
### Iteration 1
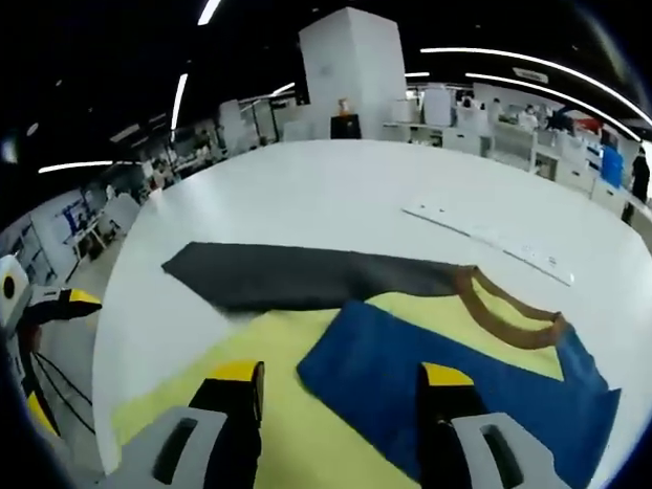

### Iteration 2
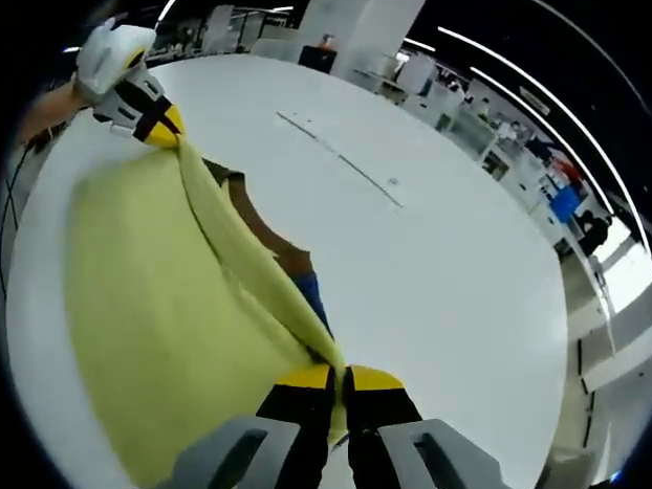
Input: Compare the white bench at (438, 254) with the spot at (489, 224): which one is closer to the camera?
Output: the white bench at (438, 254)
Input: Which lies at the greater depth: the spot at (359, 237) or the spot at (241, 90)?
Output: the spot at (241, 90)
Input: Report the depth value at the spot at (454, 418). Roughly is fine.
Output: 12cm
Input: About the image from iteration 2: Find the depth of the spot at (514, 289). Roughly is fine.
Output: 24cm
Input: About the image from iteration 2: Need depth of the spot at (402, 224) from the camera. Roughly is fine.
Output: 24cm
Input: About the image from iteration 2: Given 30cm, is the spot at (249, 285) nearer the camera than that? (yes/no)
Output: yes
